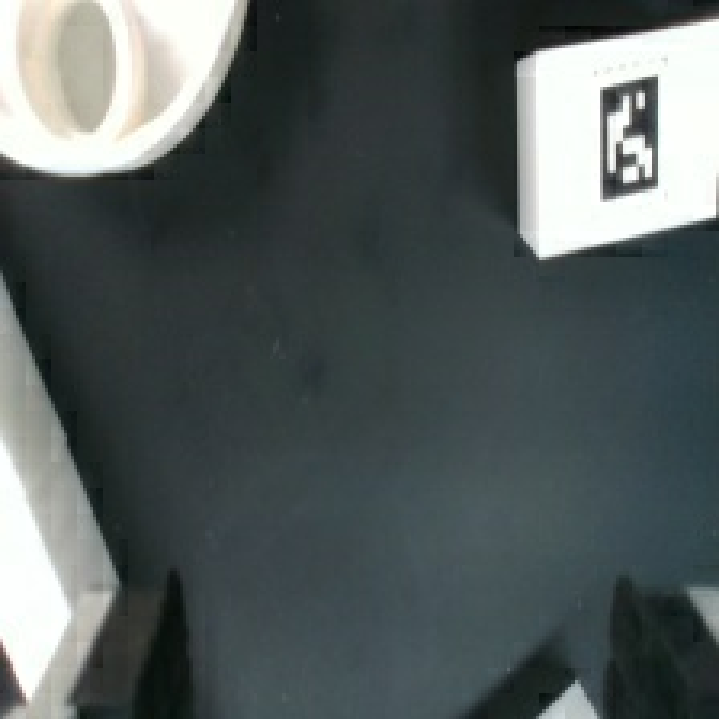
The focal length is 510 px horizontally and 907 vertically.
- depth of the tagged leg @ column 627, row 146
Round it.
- About 16 centimeters.
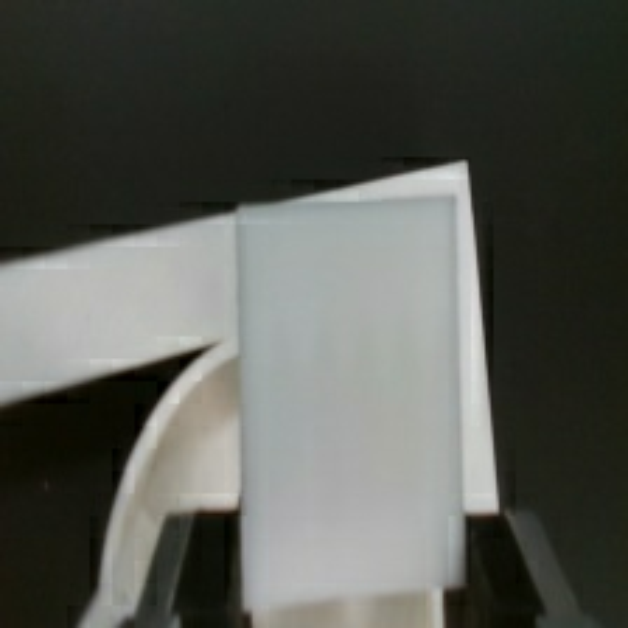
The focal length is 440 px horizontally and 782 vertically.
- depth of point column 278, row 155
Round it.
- About 16 centimeters.
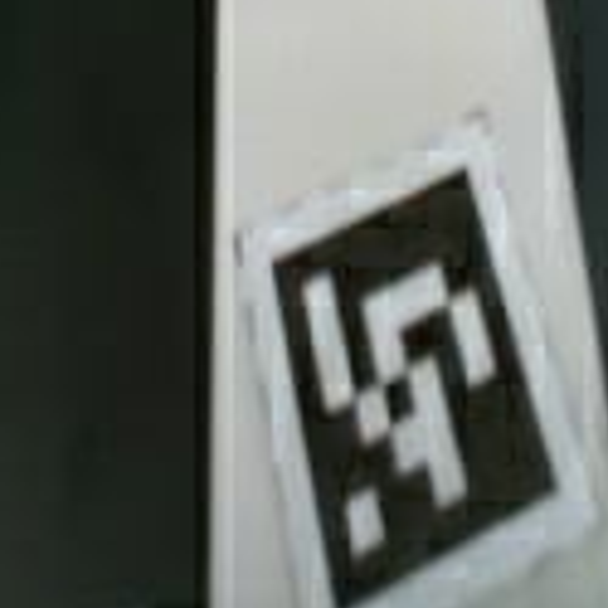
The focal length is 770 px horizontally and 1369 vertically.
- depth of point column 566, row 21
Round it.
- About 17 centimeters.
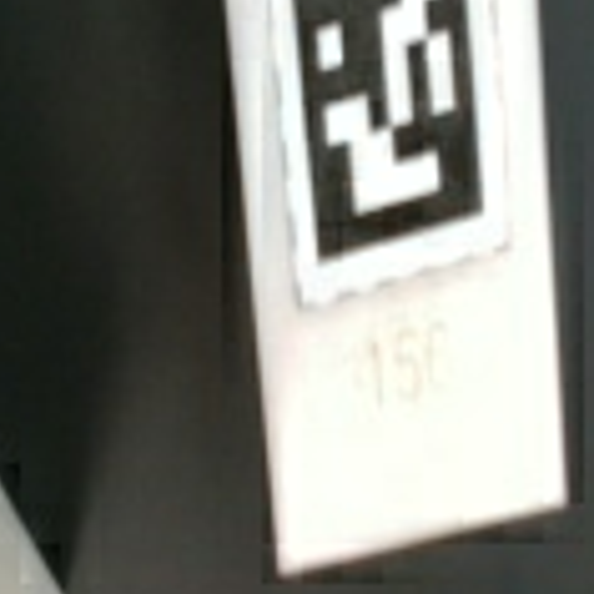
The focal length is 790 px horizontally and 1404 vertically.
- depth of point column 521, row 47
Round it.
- About 9 centimeters.
